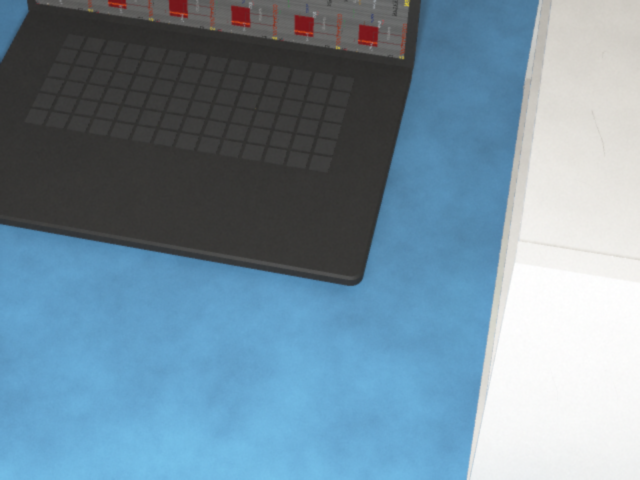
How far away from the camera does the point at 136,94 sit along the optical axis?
3.494 ft

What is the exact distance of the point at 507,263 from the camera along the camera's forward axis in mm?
762

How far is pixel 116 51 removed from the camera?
43.22 inches

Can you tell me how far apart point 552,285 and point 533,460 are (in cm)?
16.8

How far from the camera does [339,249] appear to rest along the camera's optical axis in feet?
3.158

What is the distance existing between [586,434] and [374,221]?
13.61 inches

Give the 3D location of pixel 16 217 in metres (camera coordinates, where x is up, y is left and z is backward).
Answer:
(0.018, 0.242, -0.982)

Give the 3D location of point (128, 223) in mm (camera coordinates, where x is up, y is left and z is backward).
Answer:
(13, 152, -978)

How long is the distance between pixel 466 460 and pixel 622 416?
0.227 metres

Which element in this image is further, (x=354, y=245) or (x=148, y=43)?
(x=148, y=43)

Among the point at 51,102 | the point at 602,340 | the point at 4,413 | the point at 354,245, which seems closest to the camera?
the point at 602,340

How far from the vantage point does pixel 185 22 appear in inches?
43.50

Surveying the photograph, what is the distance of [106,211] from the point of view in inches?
38.82

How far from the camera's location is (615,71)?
648mm

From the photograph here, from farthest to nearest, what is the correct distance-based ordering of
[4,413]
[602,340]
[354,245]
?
[354,245] > [4,413] > [602,340]

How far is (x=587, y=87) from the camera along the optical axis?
64.1cm

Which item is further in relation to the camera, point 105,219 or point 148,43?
point 148,43

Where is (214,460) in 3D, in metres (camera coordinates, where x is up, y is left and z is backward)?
(-0.154, 0.074, -0.863)

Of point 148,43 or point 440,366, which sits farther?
point 148,43

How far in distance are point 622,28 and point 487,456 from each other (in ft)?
0.832

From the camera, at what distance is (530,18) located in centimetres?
114.4

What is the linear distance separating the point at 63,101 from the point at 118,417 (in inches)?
12.27

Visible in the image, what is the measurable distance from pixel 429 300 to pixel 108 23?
407 mm
